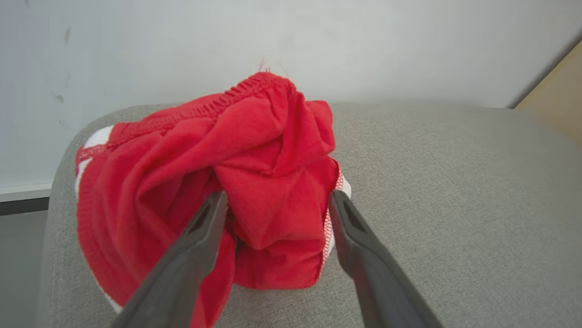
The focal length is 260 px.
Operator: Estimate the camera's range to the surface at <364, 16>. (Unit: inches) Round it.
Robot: 16 in
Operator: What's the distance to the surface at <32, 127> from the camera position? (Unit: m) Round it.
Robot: 0.36 m
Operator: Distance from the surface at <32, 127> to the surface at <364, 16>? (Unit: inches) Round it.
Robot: 21 in
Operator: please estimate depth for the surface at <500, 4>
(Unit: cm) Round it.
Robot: 46 cm
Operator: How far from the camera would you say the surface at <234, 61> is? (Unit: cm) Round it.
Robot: 40 cm
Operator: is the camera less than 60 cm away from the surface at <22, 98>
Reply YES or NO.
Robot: YES
